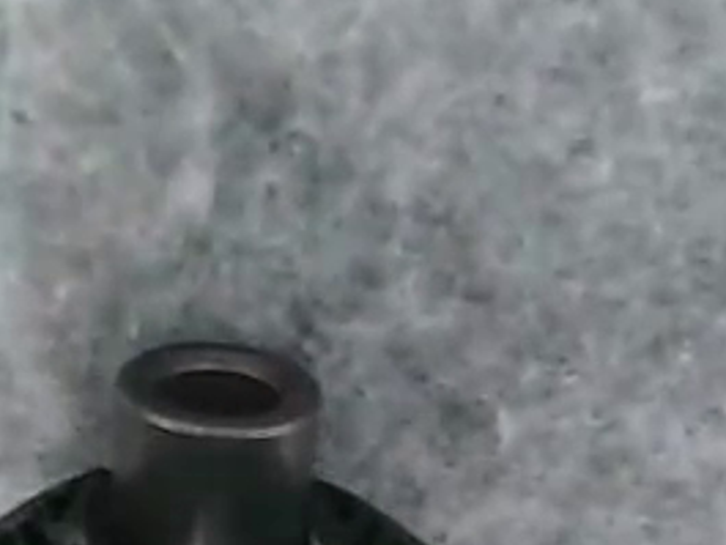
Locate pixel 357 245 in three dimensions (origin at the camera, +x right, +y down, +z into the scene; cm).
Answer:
(-0.1, -0.3, 11.8)

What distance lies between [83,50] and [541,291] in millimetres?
49

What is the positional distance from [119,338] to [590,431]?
0.05 meters

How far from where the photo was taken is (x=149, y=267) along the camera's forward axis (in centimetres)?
11.8

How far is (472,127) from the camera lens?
0.375 feet

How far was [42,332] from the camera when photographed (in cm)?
12.0

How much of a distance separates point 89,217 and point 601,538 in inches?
2.45

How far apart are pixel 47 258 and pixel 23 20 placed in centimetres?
2.3

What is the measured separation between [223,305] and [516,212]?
2.9 centimetres

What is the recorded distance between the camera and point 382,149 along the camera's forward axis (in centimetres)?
11.5

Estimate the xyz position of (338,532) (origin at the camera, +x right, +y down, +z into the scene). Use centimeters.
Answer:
(-0.2, 2.4, 11.6)

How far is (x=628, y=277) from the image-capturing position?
0.395 feet

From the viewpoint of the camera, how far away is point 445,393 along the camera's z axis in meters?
0.12

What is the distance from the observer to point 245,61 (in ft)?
0.36

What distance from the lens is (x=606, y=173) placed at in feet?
0.38

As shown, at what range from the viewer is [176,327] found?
0.394ft

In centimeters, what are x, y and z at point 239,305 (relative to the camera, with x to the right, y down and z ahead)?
(-1.2, 0.3, 12.0)
